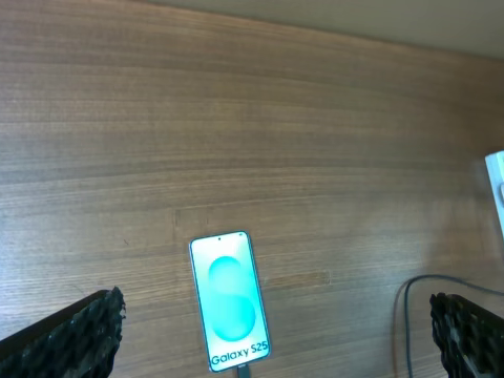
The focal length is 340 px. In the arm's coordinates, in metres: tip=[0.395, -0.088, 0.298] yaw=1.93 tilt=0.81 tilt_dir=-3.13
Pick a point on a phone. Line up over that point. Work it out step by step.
Phone: pixel (221, 252)
Going straight down, the gripper lands at: (188, 296)
Offset right in the picture ≈ 0.032 m
Offset up in the picture ≈ 0.049 m
Picture right, in the arm's axes = (cos(yaw), sin(yaw)) = (cos(1.93), sin(1.93)) = (-0.352, 0.936)
Picture up, in the arm's axes = (-sin(yaw), cos(yaw)) = (-0.936, -0.352)
Move = offset right × picture right + offset up × picture up = 0.032 × (-0.352, 0.936) + 0.049 × (-0.936, -0.352) = (-0.057, 0.013) m
New position = tip + move = (0.395, -0.088) + (-0.057, 0.013) = (0.338, -0.075) m
Distance to move = √((-0.057)² + 0.013²) = 0.058 m
Lined up already (within 0.02 m)? 0.058 ≥ 0.02, so no
